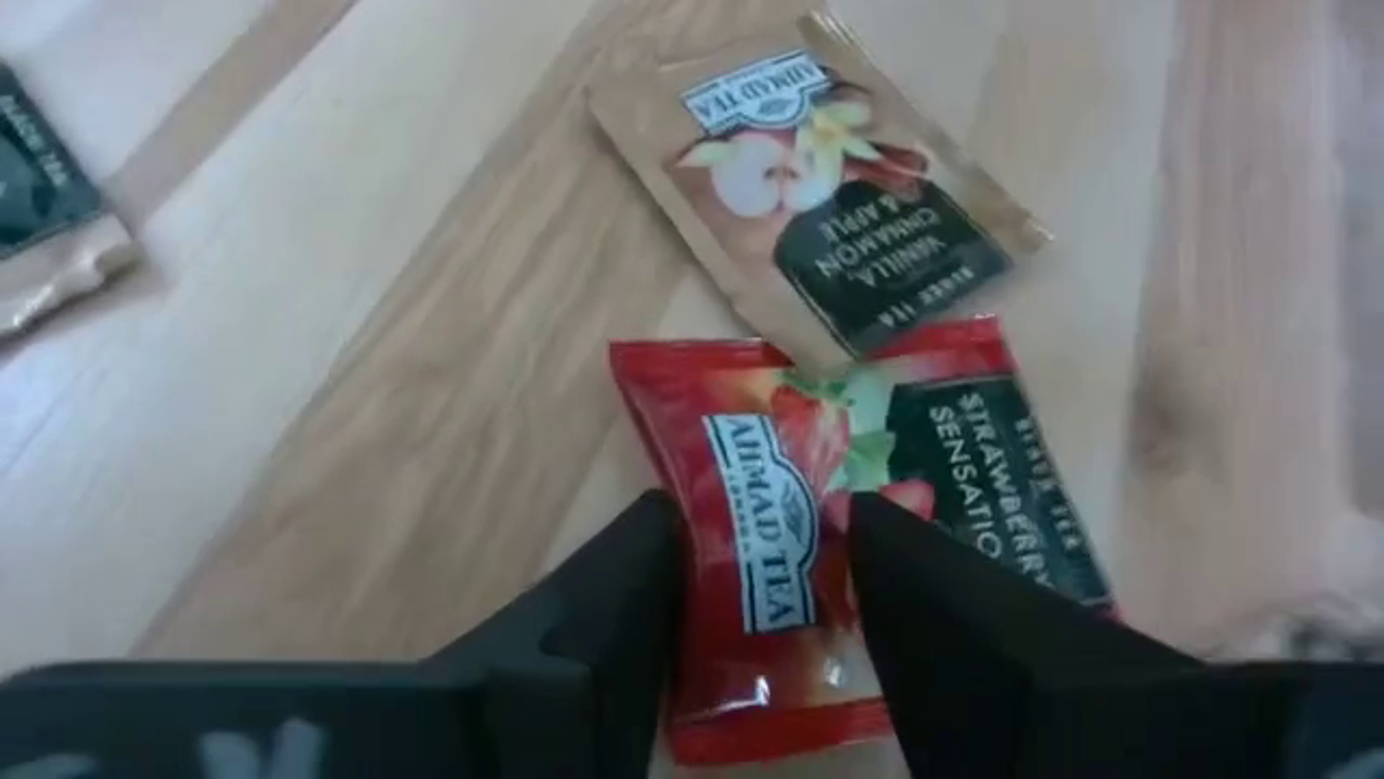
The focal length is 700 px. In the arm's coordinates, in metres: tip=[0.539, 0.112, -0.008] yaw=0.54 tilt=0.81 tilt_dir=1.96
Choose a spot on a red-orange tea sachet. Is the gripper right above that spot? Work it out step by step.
Red-orange tea sachet: at (755, 487)
Spot straight below the gripper: (760, 513)
Gap right in the picture ≈ -0.003 m
Gap up in the picture ≈ 0.001 m
Picture right, in the arm's axes = (cos(yaw), sin(yaw)) = (cos(0.54), sin(0.54)) = (0.858, 0.514)
Picture up, in the arm's axes = (-sin(yaw), cos(yaw)) = (-0.514, 0.858)
Move = gap right * picture right + gap up * picture up = -0.003 * (0.858, 0.514) + 0.001 * (-0.514, 0.858) = (-0.003, -0.001) m
New position = tip + move = (0.539, 0.112) + (-0.003, -0.001) = (0.536, 0.111) m
Length of the move = sqrt((-0.003)^2 + (-0.001)^2) = 0.003 m
Lined up (within 0.02 m)? 0.003 < 0.02, so yes
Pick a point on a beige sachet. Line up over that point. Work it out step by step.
Beige sachet: at (812, 185)
Spot straight below the gripper: (760, 513)
Gap right in the picture ≈ 0.014 m
Gap up in the picture ≈ 0.068 m
Picture right, in the arm's axes = (cos(yaw), sin(yaw)) = (cos(0.54), sin(0.54)) = (0.858, 0.514)
Picture up, in the arm's axes = (-sin(yaw), cos(yaw)) = (-0.514, 0.858)
Move = gap right * picture right + gap up * picture up = 0.014 * (0.858, 0.514) + 0.068 * (-0.514, 0.858) = (-0.023, 0.066) m
New position = tip + move = (0.539, 0.112) + (-0.023, 0.066) = (0.516, 0.178) m
Length of the move = sqrt((-0.023)^2 + 0.066^2) = 0.070 m
Lined up to begin with (within 0.02 m)? 0.070 >= 0.02, so no
